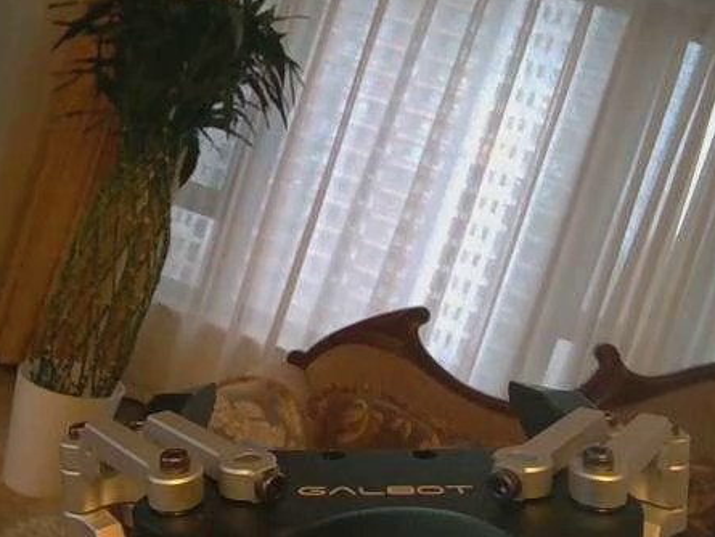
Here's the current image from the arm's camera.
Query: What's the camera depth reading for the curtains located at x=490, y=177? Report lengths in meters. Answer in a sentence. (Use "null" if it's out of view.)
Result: It's roughly 2.44 m from the lens.
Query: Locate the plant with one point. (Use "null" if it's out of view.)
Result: x=161, y=177
